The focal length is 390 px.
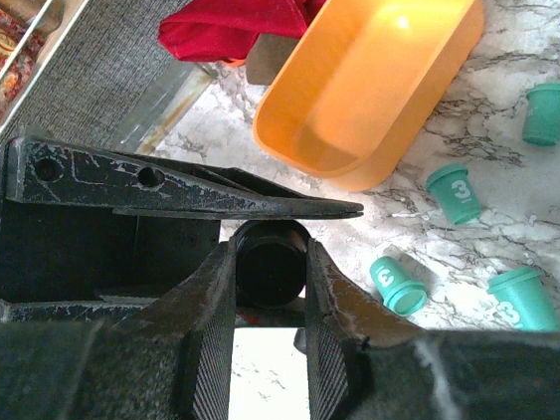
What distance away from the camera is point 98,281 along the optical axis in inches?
6.24

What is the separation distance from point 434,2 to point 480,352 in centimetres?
45.9

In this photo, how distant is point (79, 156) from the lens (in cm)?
12.2

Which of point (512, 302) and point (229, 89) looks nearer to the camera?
point (512, 302)

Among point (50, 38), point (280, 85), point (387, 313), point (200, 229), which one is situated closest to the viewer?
point (387, 313)

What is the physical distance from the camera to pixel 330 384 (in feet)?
0.234

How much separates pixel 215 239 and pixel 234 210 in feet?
0.182

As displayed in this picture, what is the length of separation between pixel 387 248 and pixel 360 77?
8.44 inches

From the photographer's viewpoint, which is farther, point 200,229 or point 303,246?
point 200,229

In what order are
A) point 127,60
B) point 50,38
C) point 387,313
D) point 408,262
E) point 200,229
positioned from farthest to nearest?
point 127,60 → point 50,38 → point 408,262 → point 200,229 → point 387,313

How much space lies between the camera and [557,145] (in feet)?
0.995

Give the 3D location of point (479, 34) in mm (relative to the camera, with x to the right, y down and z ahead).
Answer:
(188, -165, 363)

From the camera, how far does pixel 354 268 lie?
0.366 metres

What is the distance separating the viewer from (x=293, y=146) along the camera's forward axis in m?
0.451

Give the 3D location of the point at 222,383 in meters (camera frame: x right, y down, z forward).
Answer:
(-0.016, 0.048, 0.107)

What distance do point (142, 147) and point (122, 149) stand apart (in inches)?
2.39

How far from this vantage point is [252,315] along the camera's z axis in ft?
0.467

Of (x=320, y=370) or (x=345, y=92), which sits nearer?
(x=320, y=370)

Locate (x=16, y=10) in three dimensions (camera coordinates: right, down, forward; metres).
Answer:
(-0.319, -0.242, 0.463)

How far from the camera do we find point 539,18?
0.350m

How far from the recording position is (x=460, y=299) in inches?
11.99

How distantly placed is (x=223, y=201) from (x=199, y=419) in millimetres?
78

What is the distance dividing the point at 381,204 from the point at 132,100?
53.4 centimetres
